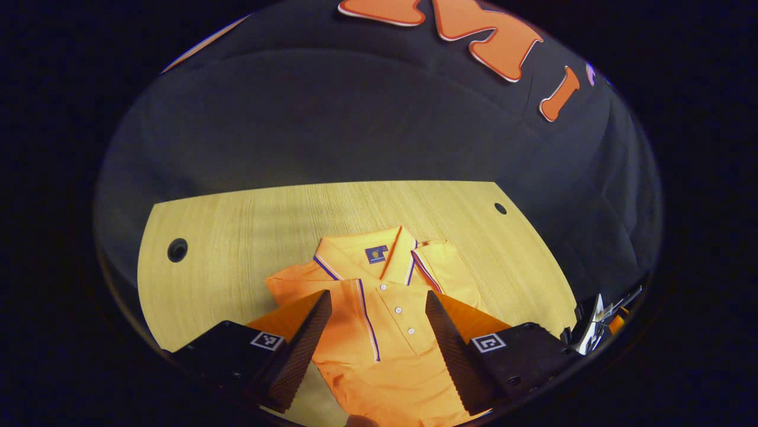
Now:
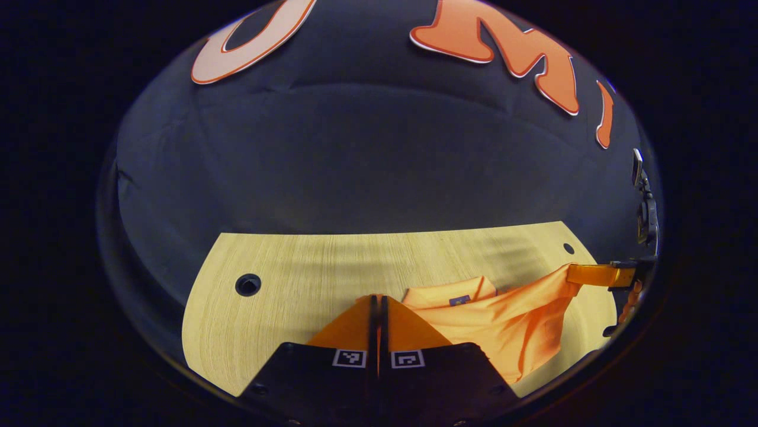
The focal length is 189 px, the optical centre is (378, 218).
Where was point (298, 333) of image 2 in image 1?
[221, 293]
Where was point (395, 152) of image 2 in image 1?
[306, 101]
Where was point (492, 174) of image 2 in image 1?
[413, 125]
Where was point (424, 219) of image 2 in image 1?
[340, 169]
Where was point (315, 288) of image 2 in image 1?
[234, 245]
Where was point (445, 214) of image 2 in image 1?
[362, 164]
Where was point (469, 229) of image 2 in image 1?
[390, 182]
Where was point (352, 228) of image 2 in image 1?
[269, 182]
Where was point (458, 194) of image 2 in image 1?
[374, 144]
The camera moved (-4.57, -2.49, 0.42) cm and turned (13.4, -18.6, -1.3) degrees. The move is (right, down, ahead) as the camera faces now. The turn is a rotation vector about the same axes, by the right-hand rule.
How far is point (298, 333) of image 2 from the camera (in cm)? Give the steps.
Match in image 1: (221, 293)
Lens distortion: too large to triangulate
Depth: about 21.3 cm
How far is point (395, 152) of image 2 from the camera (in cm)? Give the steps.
Match in image 1: (306, 101)
Lens distortion: too large to triangulate
Depth: about 26.6 cm
